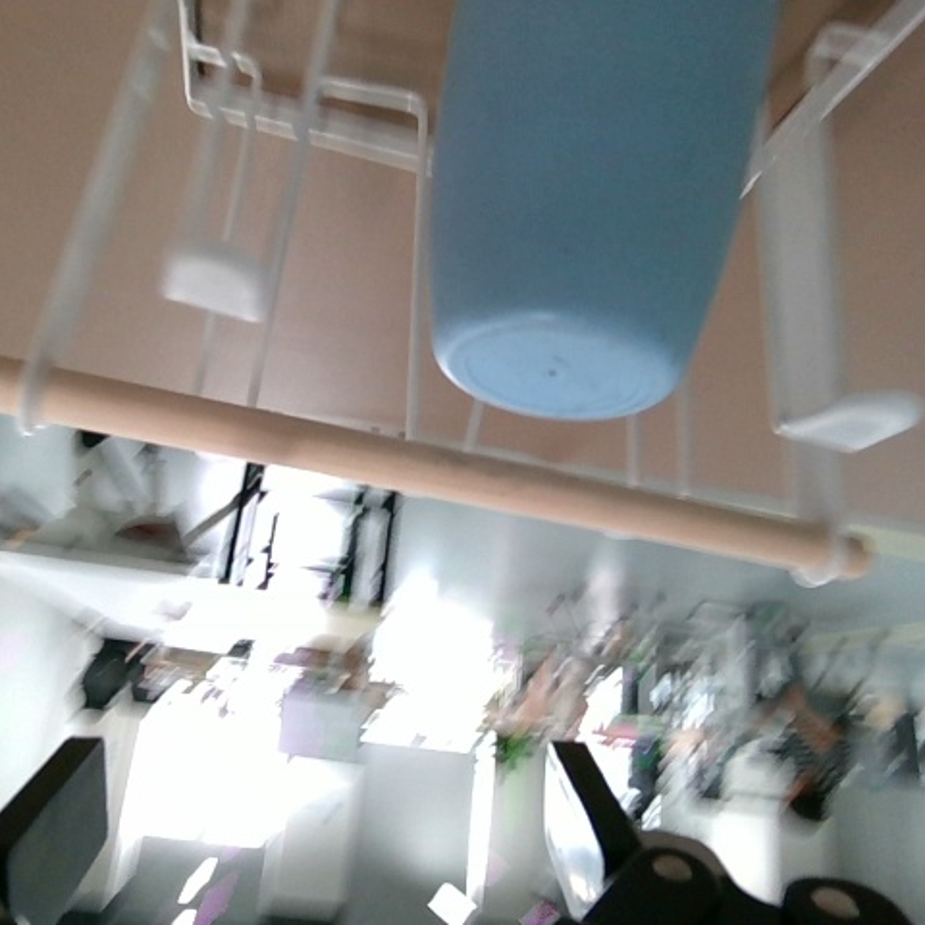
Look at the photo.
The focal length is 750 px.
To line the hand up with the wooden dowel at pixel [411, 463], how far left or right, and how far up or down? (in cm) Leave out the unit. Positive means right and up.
(1.9, 6.2)
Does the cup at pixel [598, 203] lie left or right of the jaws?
right
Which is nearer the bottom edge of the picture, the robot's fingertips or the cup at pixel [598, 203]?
the robot's fingertips
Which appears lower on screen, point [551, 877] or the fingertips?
point [551, 877]
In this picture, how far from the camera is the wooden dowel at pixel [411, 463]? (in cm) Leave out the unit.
19.0
